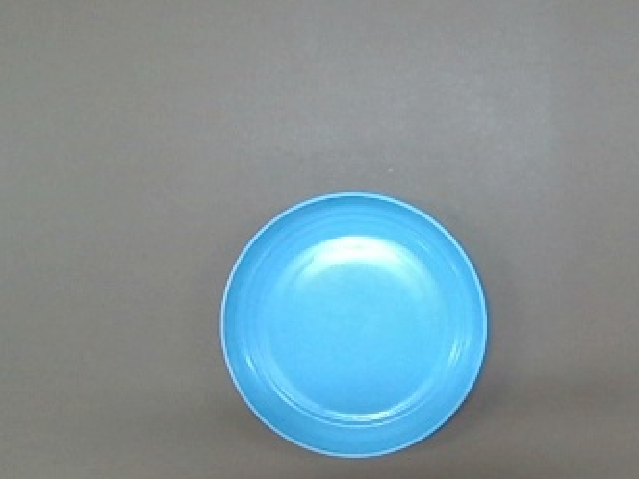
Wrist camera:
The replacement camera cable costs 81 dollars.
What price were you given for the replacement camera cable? The replacement camera cable costs 81 dollars.
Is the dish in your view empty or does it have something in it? The dish is empty.
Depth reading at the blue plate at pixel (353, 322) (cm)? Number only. 57.0
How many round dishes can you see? I can see one round dish.
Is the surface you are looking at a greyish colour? Yes, the surface is a greyish colour.
